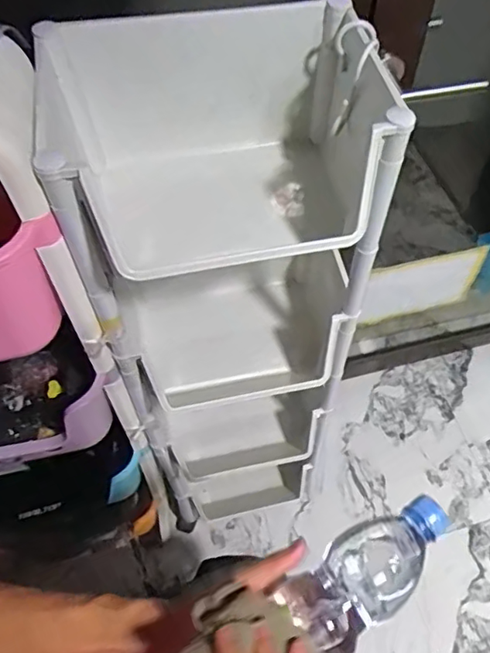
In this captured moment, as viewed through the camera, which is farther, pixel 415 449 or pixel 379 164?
pixel 415 449

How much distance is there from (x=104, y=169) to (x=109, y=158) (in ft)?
0.05

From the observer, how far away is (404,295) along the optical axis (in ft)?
4.26

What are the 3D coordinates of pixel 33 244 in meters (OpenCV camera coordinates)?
(-0.190, -0.075, 0.514)

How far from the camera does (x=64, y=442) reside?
79.5 centimetres

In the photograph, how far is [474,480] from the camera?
1437 mm

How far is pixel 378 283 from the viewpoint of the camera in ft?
4.10

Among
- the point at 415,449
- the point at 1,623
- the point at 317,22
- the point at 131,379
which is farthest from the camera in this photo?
the point at 415,449

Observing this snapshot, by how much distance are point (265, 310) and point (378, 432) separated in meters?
0.69

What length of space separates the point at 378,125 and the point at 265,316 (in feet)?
1.77

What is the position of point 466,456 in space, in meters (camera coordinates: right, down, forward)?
(0.604, 0.355, 1.472)

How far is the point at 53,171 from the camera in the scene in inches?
18.43

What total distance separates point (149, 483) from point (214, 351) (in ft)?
1.14

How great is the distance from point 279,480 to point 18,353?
0.89 metres

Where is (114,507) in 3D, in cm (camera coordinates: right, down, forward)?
(-27.4, 38.4, 119.2)

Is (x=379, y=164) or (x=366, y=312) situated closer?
(x=379, y=164)

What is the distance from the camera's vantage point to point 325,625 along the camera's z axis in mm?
384

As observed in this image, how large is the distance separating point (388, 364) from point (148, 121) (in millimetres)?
1142

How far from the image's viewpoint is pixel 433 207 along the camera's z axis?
2.09 metres

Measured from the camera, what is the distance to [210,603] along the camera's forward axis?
368 millimetres

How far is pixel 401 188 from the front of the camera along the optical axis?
2.13 metres

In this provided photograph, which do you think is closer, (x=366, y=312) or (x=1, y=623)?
(x=1, y=623)

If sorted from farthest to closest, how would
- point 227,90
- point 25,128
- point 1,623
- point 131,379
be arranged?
1. point 131,379
2. point 227,90
3. point 25,128
4. point 1,623
